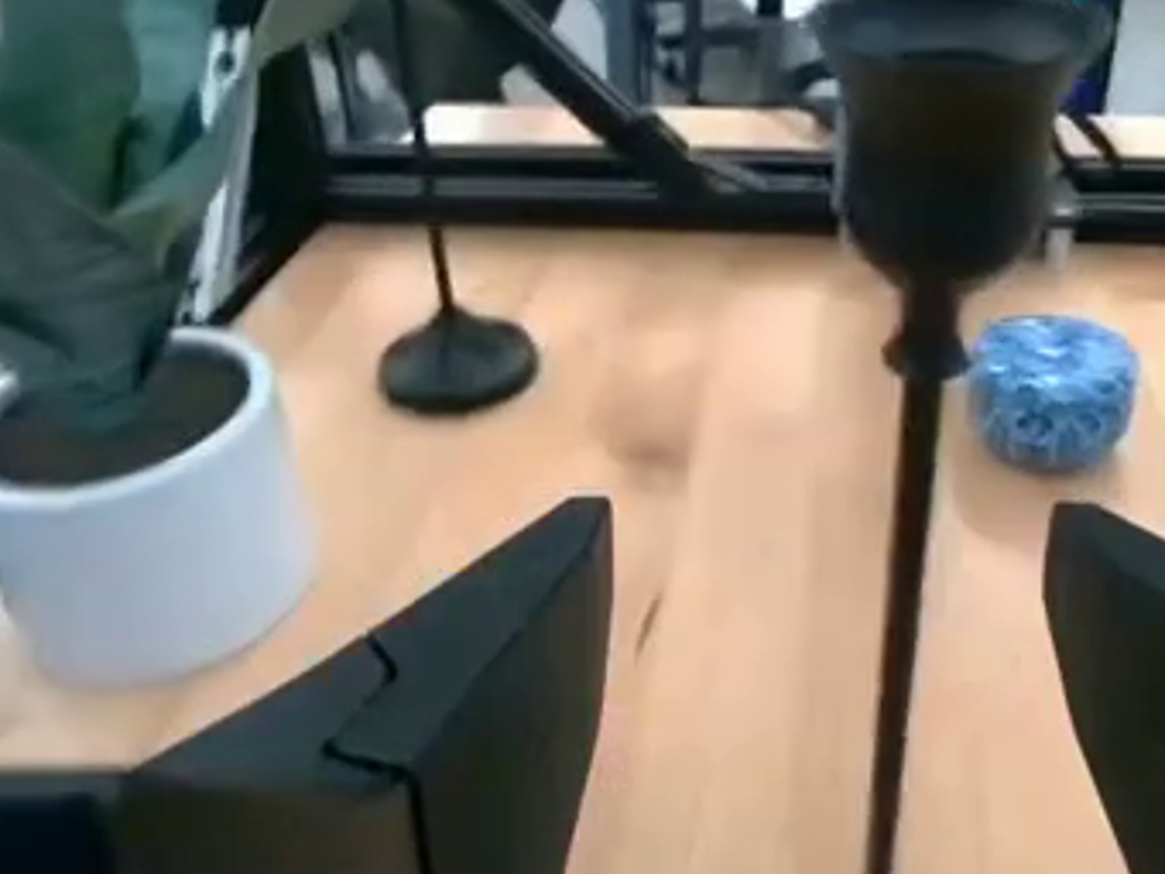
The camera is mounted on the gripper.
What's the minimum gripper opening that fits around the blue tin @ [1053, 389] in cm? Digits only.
5.9

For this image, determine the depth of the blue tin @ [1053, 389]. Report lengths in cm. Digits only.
40.6

